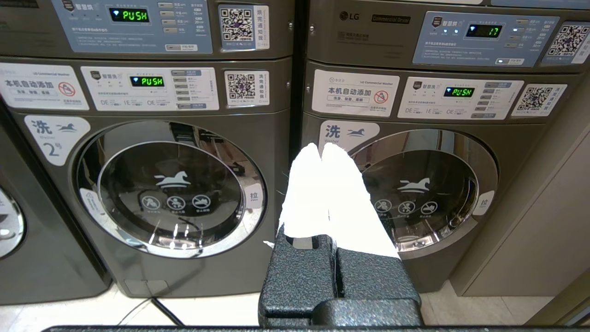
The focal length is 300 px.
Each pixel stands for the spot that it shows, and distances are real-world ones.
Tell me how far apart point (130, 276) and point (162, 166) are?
572 millimetres

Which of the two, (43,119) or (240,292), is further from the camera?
(240,292)

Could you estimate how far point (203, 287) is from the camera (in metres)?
1.195

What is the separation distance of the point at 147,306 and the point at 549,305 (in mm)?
1329

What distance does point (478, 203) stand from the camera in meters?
0.921

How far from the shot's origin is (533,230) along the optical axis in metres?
1.048

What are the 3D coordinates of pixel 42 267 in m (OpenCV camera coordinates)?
(-0.900, 0.360, 1.052)

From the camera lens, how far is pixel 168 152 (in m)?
0.794

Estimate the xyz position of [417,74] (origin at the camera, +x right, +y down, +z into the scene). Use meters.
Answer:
(0.270, -0.202, 0.660)

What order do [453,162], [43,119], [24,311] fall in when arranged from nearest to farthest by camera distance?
[43,119] → [453,162] → [24,311]

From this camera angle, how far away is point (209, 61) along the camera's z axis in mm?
642

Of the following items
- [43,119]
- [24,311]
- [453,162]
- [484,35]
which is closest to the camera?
[484,35]

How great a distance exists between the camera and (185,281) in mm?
1157

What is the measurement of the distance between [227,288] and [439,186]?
0.896m

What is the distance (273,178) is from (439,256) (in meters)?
0.706

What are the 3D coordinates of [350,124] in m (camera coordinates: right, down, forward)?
(0.136, -0.104, 0.743)

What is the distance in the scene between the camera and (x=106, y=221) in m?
0.915

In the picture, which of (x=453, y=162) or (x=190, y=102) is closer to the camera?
(x=190, y=102)

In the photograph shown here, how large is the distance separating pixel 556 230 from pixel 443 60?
2.848 feet

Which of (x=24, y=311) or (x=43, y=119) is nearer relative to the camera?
(x=43, y=119)

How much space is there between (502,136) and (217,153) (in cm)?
75.9

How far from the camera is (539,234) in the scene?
106.3cm

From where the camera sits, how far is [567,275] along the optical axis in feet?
4.028
